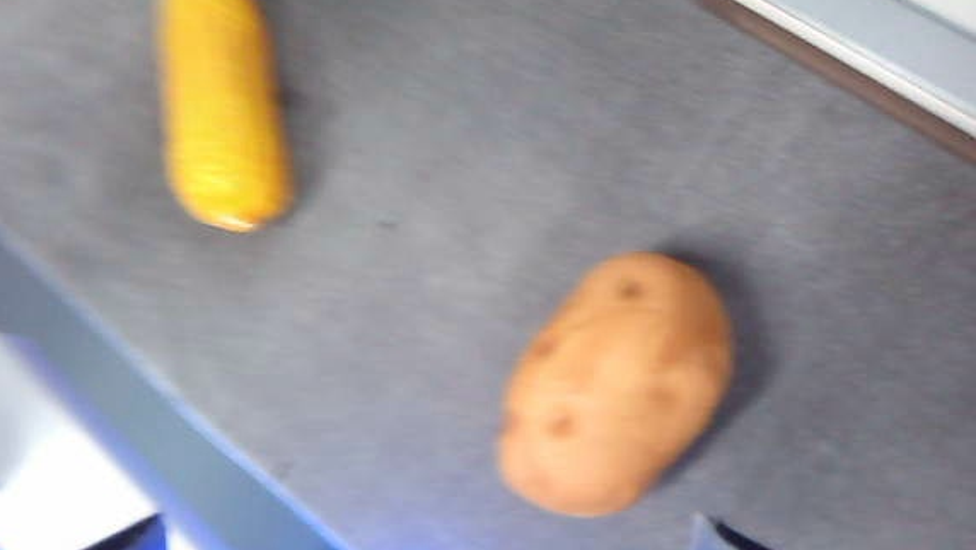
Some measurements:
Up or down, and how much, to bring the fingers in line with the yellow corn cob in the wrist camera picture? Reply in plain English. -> Offset is 0.043 m up.
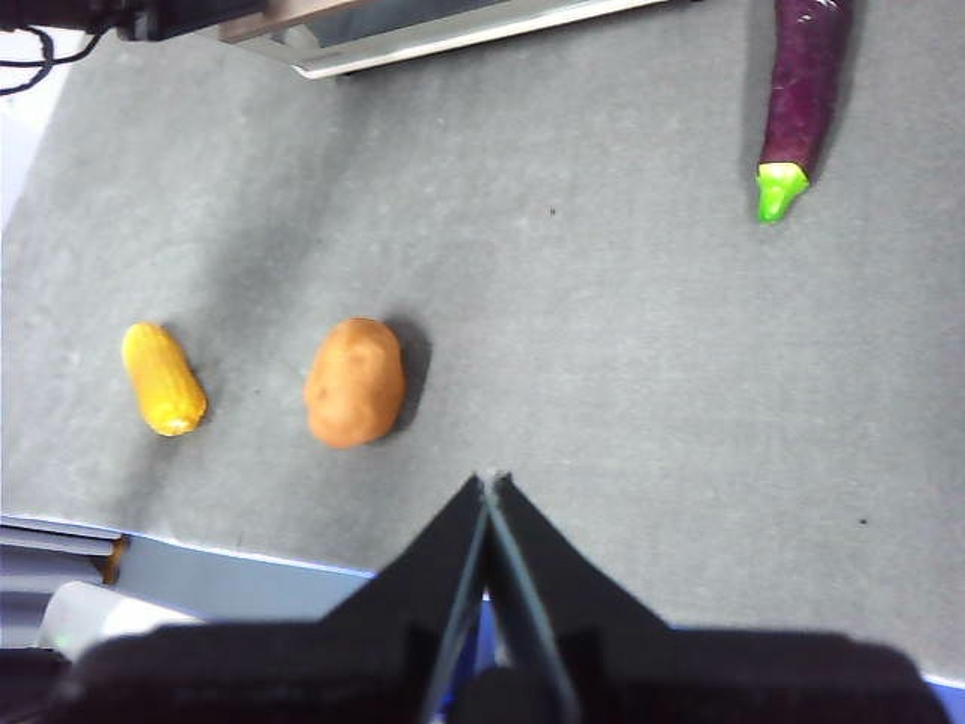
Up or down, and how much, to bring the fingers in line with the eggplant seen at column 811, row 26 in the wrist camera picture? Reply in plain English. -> Offset is 0.108 m up.
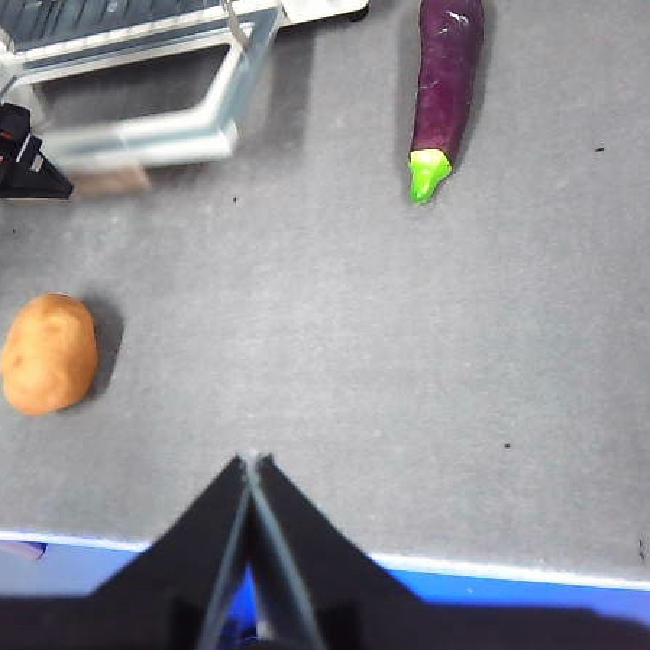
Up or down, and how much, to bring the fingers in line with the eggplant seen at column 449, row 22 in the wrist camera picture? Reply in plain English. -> Offset is 0.114 m up.
